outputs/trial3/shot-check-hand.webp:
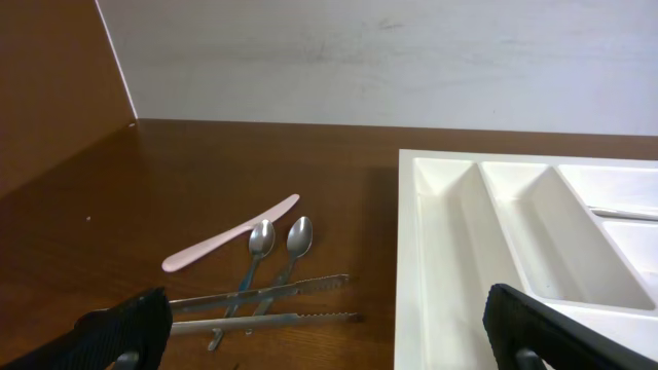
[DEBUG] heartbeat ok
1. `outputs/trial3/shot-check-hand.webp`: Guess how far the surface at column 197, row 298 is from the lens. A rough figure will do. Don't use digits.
Thirty centimetres.
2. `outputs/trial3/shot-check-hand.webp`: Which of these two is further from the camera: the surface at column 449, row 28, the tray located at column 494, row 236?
The surface at column 449, row 28.
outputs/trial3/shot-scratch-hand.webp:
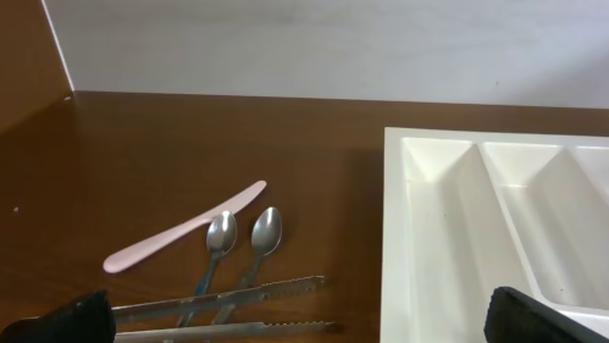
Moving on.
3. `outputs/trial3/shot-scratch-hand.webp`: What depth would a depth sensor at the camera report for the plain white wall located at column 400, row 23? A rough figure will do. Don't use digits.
Fifty-four centimetres.
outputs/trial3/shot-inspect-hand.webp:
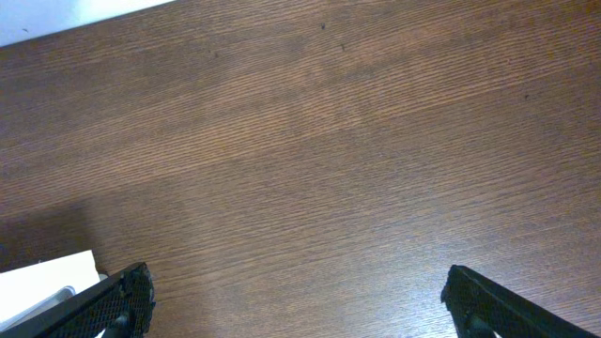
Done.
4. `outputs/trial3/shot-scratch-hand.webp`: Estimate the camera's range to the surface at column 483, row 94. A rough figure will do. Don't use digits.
Fifty-seven centimetres.
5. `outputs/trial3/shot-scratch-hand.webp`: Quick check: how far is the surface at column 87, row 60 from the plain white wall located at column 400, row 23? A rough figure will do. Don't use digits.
Fifty-one centimetres.
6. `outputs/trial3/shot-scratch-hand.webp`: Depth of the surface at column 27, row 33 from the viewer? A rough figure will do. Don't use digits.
Sixty-one centimetres.
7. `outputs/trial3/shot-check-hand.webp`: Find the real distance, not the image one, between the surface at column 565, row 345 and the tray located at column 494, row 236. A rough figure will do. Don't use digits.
Twenty-seven centimetres.
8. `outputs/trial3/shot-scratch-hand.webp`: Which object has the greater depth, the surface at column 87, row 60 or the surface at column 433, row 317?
The surface at column 87, row 60.
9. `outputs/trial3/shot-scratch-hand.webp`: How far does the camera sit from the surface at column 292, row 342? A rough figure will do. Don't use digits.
Twenty-seven centimetres.
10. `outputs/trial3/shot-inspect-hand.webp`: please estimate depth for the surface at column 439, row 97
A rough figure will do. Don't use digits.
Twenty-six centimetres.
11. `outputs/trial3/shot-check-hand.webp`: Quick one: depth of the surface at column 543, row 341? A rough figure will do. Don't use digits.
Seven centimetres.
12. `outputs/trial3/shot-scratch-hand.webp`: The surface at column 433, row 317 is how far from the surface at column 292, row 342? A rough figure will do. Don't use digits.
Eleven centimetres.
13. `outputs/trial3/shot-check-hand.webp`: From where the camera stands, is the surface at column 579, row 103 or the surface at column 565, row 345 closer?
The surface at column 565, row 345.
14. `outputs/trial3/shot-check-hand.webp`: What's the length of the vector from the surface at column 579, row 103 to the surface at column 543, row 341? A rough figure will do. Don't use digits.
Sixty centimetres.
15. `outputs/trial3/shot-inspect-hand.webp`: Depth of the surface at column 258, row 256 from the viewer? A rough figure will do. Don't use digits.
Twenty-six centimetres.
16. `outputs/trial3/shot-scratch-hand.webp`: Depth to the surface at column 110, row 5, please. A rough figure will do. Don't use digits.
Sixty-one centimetres.
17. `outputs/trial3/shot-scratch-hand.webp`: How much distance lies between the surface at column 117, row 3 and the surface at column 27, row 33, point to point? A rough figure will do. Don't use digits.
Fifteen centimetres.
